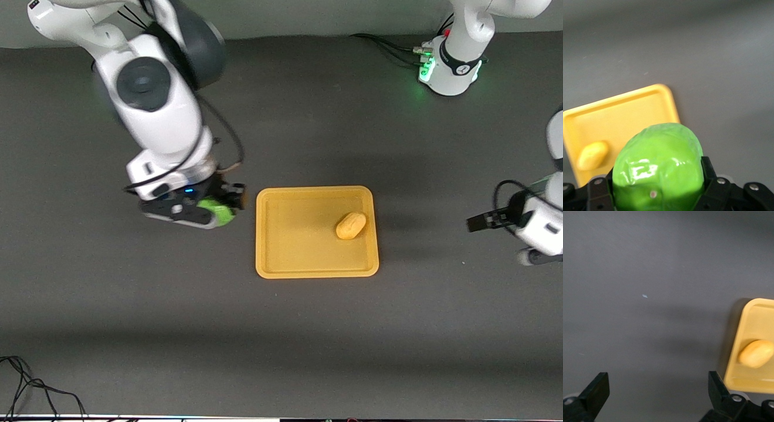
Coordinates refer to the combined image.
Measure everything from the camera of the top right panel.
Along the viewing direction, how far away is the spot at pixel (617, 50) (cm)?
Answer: 48
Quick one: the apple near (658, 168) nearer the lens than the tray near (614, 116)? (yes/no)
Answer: Yes
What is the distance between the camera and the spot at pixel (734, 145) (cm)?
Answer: 48
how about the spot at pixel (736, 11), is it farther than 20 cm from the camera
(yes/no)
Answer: Yes
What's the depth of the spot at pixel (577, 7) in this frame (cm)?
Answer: 48
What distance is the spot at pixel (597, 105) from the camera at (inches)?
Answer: 18
